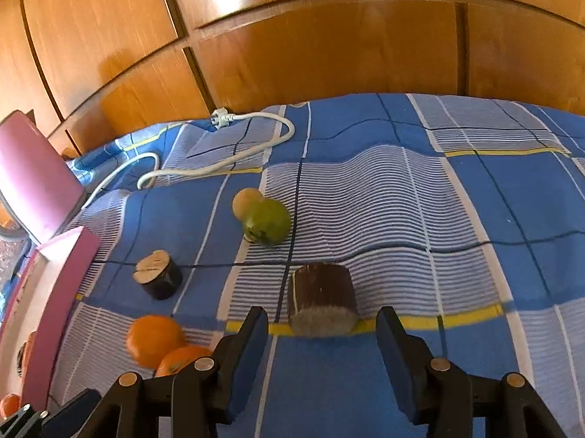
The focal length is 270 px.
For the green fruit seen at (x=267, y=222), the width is 3 centimetres.
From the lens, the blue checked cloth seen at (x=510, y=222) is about 16 centimetres away.
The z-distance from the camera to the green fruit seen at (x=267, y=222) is 17 centimetres.
